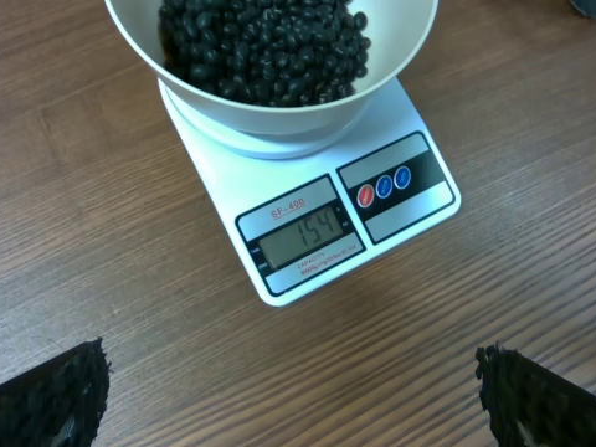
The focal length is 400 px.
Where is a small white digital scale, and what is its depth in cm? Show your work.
Position in the image: (318, 210)
Edges: (211, 199), (409, 100)
Size in pixels = sqrt((409 - 211)^2 + (199 - 100)^2) = 221 px
Actual size ≈ 14.9 cm
Distance = focal length * actual size / size in pixels = 400 * 14.9 / 221 = 27.0 cm
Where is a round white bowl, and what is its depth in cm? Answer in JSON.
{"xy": [400, 18], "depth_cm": 23.4}
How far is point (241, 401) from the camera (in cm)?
24.7
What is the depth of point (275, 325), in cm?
25.8
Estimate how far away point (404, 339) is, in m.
0.266
